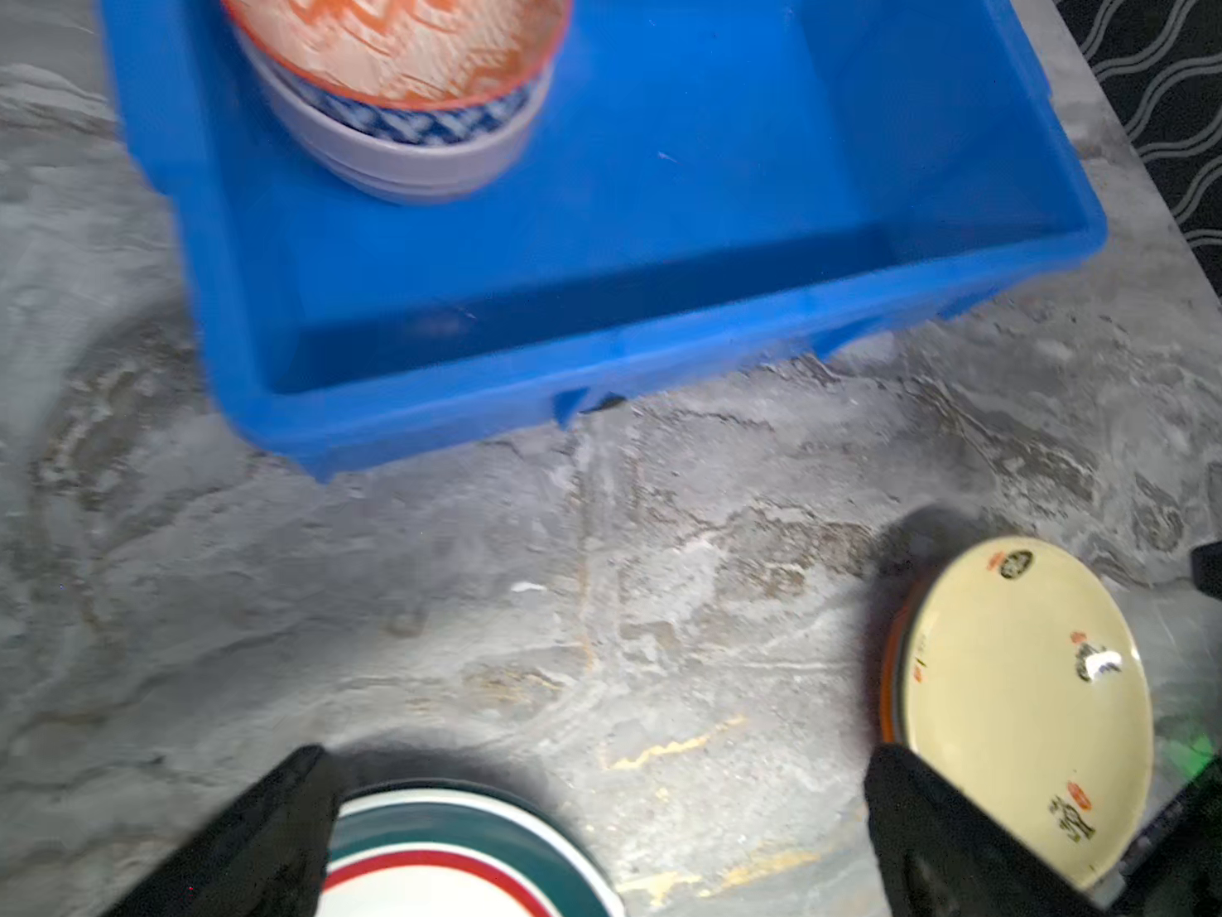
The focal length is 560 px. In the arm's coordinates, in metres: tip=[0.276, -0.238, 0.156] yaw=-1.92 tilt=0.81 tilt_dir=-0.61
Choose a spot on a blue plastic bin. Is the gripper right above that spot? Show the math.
Blue plastic bin: at (796, 177)
Going straight down, the gripper lands at: (503, 710)
Gap right in the image ~ 0.159 m
Gap up in the image ~ 0.275 m
Image right, in the arm's axes = (cos(yaw), sin(yaw)) = (cos(-1.92), sin(-1.92)) = (-0.342, -0.940)
Image up, in the arm's axes = (-sin(yaw), cos(yaw)) = (0.940, -0.342)
Move = gap right * image right + gap up * image up = 0.159 * (-0.342, -0.940) + 0.275 * (0.940, -0.342) = (0.204, -0.244) m
Goal = tip + move = (0.276, -0.238) + (0.204, -0.244) = (0.480, -0.482) m
Length of the move = sqrt(0.204**2 + (-0.244)**2) = 0.318 m
Lined up (within 0.02 m)? 0.318 >= 0.02, so no
